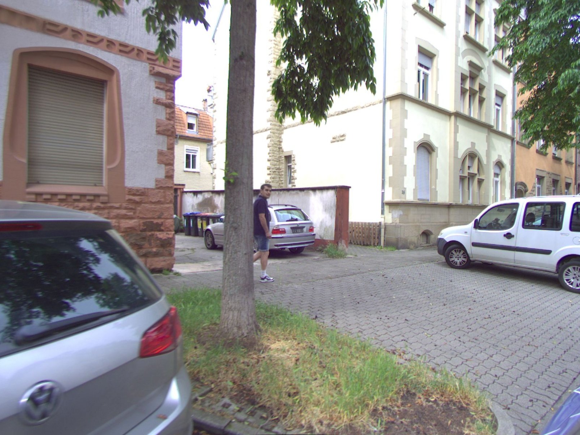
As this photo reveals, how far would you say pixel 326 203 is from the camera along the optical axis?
11209 millimetres

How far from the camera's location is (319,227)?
37.6 feet

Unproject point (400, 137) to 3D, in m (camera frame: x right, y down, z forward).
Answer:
(3.92, -2.72, 12.69)

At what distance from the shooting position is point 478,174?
16256 millimetres

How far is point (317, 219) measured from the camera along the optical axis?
1153 centimetres

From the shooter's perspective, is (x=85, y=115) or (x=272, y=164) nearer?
(x=85, y=115)

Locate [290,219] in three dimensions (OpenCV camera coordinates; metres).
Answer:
(0.01, 0.05, 9.85)

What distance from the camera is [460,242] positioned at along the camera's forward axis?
355 inches

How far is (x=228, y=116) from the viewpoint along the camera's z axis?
348 cm

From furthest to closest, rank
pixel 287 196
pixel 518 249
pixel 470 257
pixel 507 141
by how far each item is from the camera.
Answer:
pixel 507 141, pixel 287 196, pixel 470 257, pixel 518 249

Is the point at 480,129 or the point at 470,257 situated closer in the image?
the point at 470,257

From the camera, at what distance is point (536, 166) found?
21959 millimetres

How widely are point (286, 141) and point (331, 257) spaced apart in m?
9.05

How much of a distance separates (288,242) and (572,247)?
6182mm

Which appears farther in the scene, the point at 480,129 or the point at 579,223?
the point at 480,129

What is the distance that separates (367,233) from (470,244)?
17.1 feet

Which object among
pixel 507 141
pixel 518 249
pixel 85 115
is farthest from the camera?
pixel 507 141

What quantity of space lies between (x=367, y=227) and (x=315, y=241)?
2.82 metres

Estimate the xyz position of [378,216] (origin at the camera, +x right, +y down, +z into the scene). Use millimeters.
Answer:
(3319, -21, 13421)

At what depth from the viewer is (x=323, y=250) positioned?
10736 mm

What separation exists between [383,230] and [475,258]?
15.0ft

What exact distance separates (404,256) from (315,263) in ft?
10.8

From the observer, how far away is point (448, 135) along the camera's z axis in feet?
48.7
